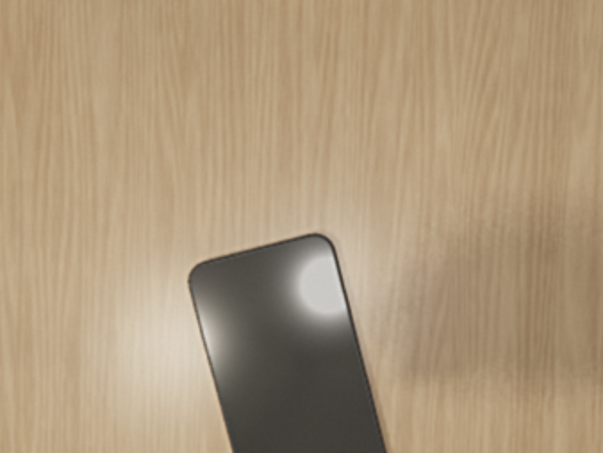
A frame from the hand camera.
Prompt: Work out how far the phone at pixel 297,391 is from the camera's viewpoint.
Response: Around 299 mm.

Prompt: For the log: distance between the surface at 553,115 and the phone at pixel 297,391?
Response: Around 178 mm.

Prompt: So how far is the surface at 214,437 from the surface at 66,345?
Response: Around 88 mm.

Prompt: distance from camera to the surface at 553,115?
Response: Around 304 mm.

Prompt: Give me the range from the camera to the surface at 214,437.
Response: Around 309 mm.

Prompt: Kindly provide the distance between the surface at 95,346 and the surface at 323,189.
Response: Around 139 mm.

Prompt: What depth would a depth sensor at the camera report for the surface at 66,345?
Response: Around 315 mm.

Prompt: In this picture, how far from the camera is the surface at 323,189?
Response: Around 310 mm.

